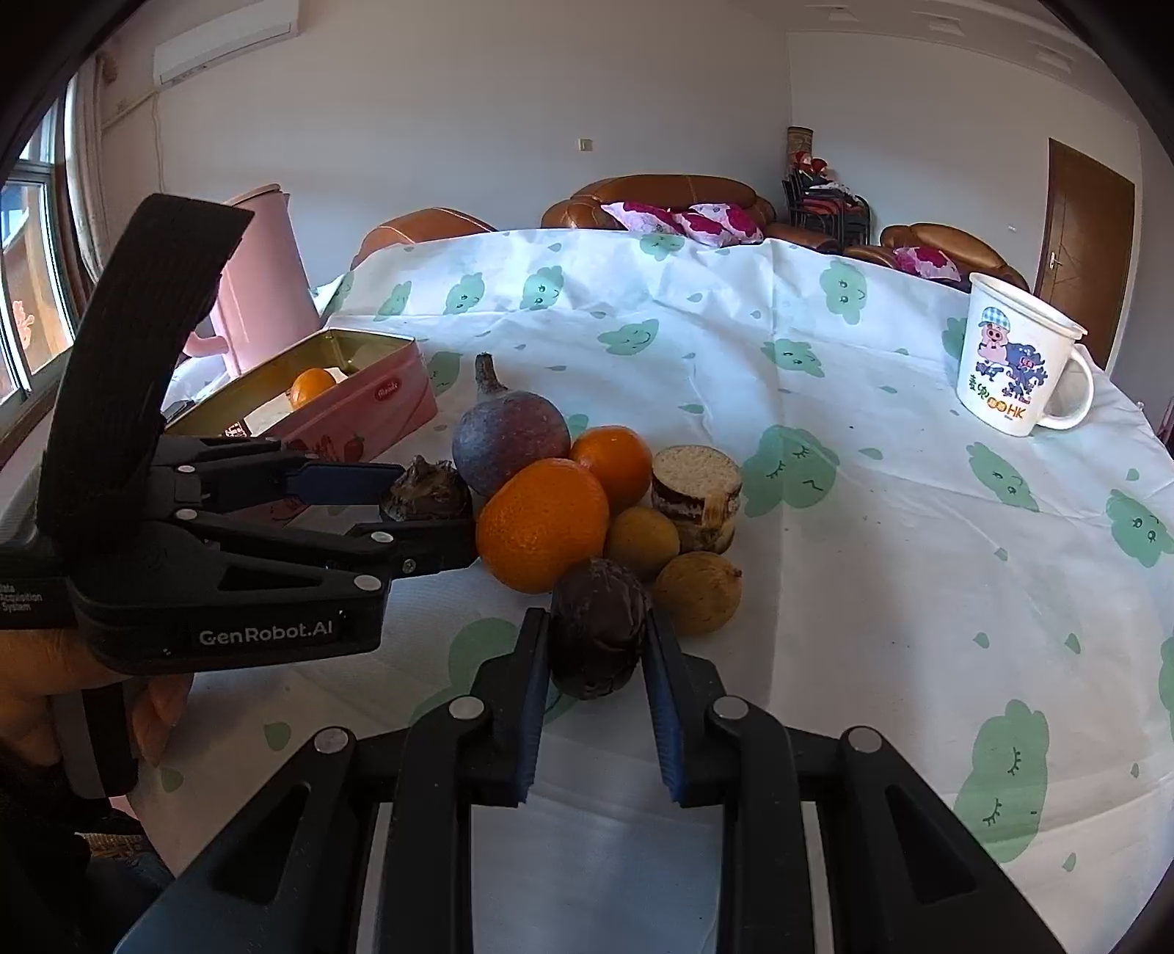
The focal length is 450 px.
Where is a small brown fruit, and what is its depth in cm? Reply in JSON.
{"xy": [698, 588], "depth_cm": 12.6}
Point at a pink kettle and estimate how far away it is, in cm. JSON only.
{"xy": [263, 312], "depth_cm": 37.4}
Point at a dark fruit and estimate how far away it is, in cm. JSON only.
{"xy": [601, 604], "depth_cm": 11.2}
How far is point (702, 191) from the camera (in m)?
2.577
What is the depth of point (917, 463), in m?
0.194
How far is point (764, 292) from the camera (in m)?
0.336
